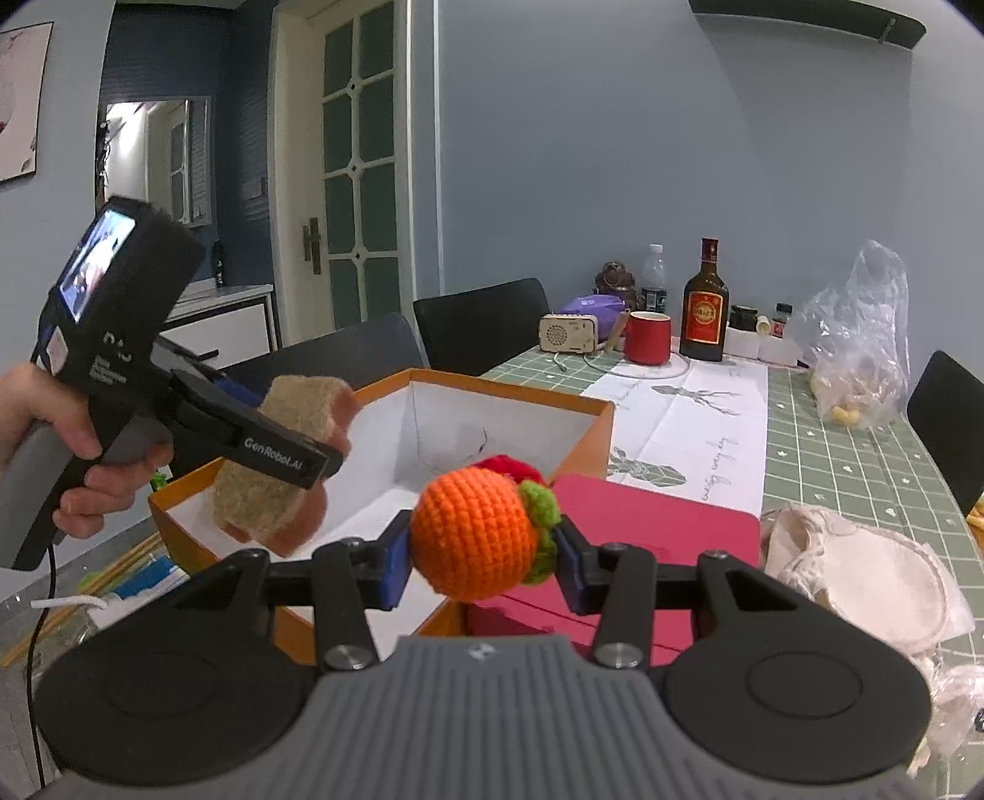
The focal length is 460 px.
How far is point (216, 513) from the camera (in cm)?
24.0
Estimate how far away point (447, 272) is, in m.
1.350
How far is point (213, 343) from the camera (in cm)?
162.8
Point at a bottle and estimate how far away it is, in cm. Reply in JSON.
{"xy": [705, 293], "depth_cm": 82.2}
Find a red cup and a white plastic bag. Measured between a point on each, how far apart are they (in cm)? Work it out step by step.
Red cup: at (647, 332), depth ≈ 80.6 cm
White plastic bag: at (849, 332), depth ≈ 55.1 cm
Difference in the image plane ≈ 27.7 cm
Depth difference = 80.6 − 55.1 = 25.5 cm
Straight-line distance = √(difference in the image plane² + depth difference²) = √(27.7² + 25.5²) = 37.7 cm
